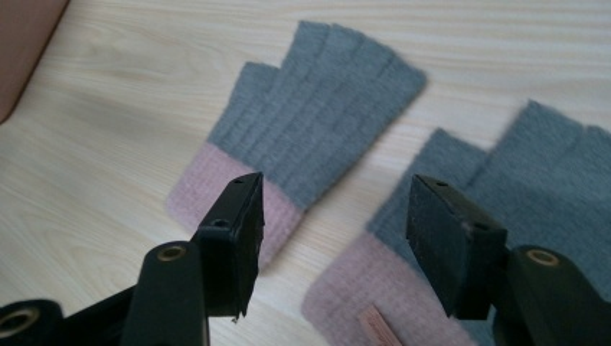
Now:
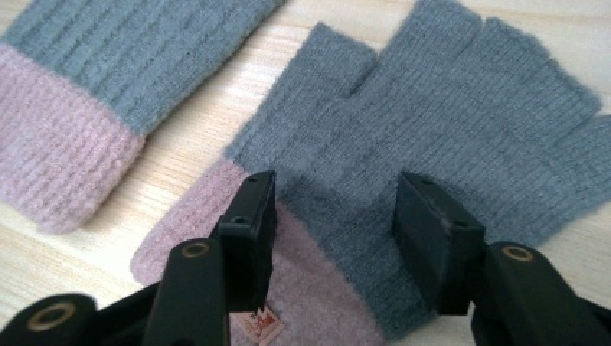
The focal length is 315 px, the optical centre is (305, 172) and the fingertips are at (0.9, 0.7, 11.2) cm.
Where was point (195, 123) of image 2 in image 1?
[340, 201]
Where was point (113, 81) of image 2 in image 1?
[282, 170]
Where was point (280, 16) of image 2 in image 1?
[402, 117]
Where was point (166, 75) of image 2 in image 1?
[321, 167]
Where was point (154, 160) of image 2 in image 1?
[312, 229]
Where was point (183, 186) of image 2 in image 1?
[336, 251]
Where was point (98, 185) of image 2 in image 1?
[273, 246]
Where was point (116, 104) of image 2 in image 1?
[285, 187]
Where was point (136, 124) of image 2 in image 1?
[300, 203]
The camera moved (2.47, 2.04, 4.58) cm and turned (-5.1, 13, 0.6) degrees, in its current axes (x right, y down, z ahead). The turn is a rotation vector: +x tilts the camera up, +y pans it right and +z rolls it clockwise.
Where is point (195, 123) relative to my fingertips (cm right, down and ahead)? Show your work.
In image 1: (340, 201)
Lens distortion: small
Without the rotation = (340, 201) rotated by (5.1, -13, -0.6) degrees = (268, 173)
Parallax in x = 268 - 195 = 73 px
Pixels from centre = 268 - 305 = -37 px
Depth = (focal length * move right - pixels from centre * move ahead) / parallax = (315 * 2.47 - (-37) * 4.58) / 73 = (778.05 - (-169.46)) / 73 = 947.51 / 73 = 13.0 cm
Right of the camera = (x - centre x) * depth / focal length = (195 - 305) * 13.0 / 315 = -4.5 cm
Down from the camera = (y - centre y) * depth / focal length = (123 - 172) * 13.0 / 315 = -2.0 cm
Offset = (right, down, depth) - fingertips = (-4.5, -2.0, 13.0) - (0.9, 0.7, 11.2) = (-5.4, -2.7, 1.8) cm
Between the fingers? no
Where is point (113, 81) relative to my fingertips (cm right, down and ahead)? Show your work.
In image 1: (282, 170)
Lens distortion: small
Without the rotation = (282, 170) rotated by (5.1, -13, -0.6) degrees = (207, 142)
Parallax in x = 207 - 113 = 94 px
Pixels from centre = 207 - 305 = -98 px
Depth = (focal length * move right - pixels from centre * move ahead) / parallax = (315 * 2.47 - (-98) * 4.58) / 94 = (778.05 - (-448.84)) / 94 = 1226.89 / 94 = 13.1 cm
Right of the camera ~ -8.1 cm
Down from the camera ~ -3.9 cm
Offset = (right, down, depth) - fingertips = (-8.1, -3.9, 13.1) - (0.9, 0.7, 11.2) = (-9.0, -4.6, 1.9) cm
Between the fingers? no
